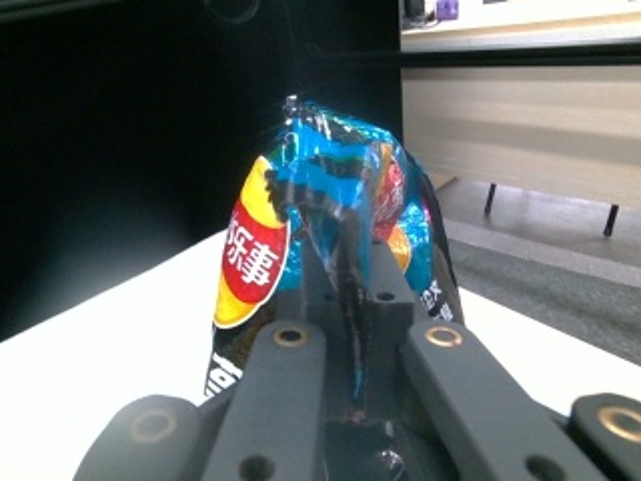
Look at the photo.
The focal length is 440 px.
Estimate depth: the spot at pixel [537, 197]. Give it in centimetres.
185.1
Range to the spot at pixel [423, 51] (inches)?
42.0
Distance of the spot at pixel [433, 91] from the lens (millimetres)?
1519
